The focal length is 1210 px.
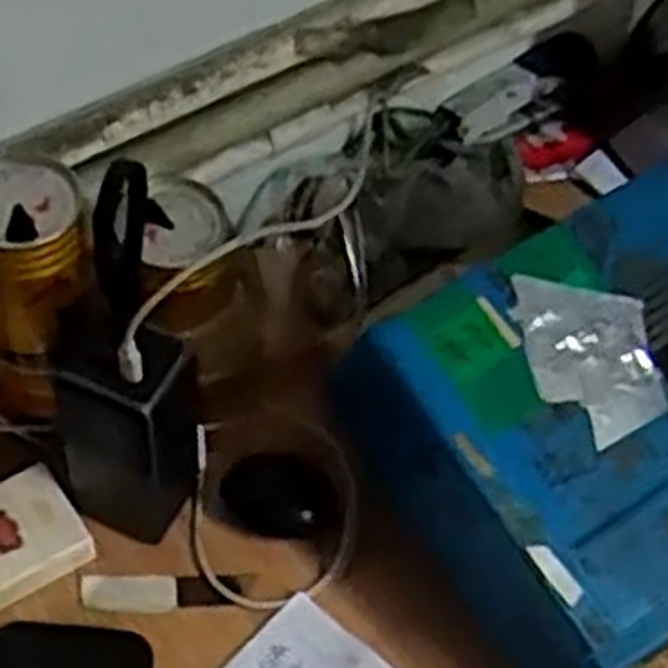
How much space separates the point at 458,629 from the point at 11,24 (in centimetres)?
36.3

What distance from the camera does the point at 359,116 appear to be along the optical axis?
77.1cm

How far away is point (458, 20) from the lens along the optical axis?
73.3cm

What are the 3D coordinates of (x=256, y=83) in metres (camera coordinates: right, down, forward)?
(-0.043, -0.135, 0.669)

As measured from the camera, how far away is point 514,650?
0.562 metres

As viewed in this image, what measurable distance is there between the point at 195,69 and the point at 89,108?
0.207 feet

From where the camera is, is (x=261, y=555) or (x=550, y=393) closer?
(x=550, y=393)

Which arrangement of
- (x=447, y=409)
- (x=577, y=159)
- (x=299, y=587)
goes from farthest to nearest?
1. (x=577, y=159)
2. (x=299, y=587)
3. (x=447, y=409)

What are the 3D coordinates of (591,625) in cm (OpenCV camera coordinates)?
(11.4, 12.9, 53.5)

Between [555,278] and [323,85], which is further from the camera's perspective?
[323,85]

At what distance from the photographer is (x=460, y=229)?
2.486 ft

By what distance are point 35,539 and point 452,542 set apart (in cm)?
21.2

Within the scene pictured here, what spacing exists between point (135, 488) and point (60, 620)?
83 mm

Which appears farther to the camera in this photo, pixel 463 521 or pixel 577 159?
pixel 577 159

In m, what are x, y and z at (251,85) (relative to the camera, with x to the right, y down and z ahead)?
(-0.045, -0.134, 0.667)

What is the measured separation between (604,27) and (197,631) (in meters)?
0.557

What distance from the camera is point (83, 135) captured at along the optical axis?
2.029 ft

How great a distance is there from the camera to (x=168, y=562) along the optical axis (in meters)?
0.638

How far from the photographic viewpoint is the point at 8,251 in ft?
1.768

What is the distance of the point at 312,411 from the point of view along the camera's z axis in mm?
708

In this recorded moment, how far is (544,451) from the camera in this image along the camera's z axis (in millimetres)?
567

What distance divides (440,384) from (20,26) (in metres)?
0.262

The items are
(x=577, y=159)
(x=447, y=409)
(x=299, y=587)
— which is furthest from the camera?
(x=577, y=159)
